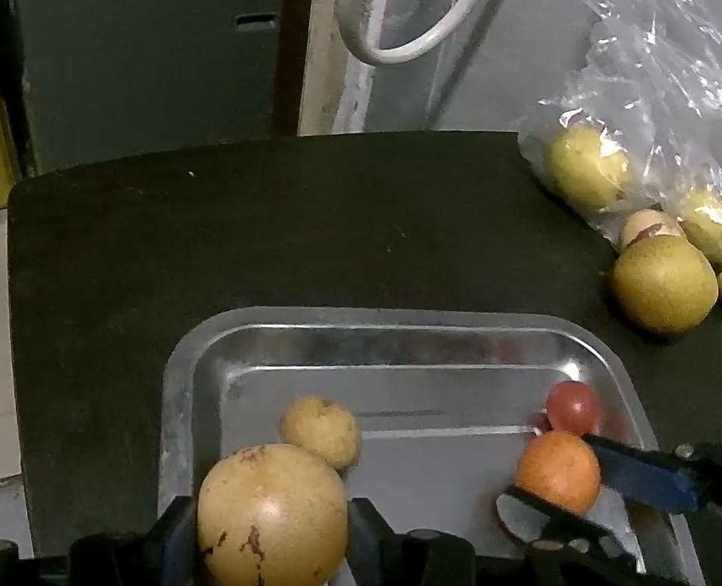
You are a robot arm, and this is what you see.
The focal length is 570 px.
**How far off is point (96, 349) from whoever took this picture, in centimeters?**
Looking through the camera, point (96, 349) is about 21.4 cm away.

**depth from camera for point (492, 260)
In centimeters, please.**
In this image, the depth of point (492, 260) is roughly 31.1 cm.

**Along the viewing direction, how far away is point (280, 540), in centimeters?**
Measured from the camera, point (280, 540) is 13.0 cm away.

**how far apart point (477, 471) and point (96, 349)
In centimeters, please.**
The 3D distance between point (477, 471) and point (96, 349) comes to 16.3 cm.

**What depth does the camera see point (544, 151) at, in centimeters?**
The camera is separated from point (544, 151) by 36.6 cm.

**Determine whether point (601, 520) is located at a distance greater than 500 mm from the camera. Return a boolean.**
false

